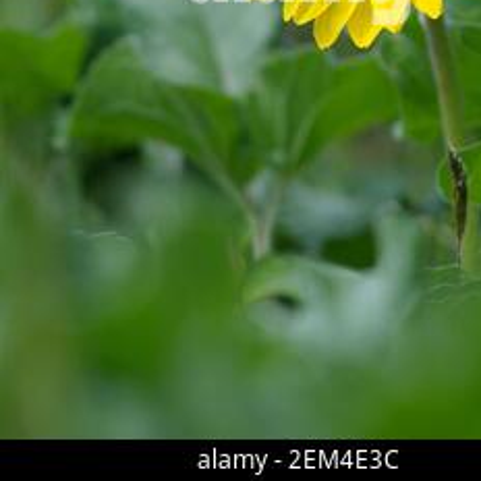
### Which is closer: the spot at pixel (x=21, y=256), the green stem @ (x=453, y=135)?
Looks like the spot at pixel (x=21, y=256).

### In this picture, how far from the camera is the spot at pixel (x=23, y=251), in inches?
20.2 inches.

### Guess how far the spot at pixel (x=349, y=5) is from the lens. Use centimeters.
67.6 centimeters, roughly.

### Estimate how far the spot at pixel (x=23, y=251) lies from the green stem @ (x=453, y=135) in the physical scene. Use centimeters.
Somewhere around 19.0 centimeters.

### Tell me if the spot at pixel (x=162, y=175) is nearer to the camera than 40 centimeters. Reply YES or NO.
NO

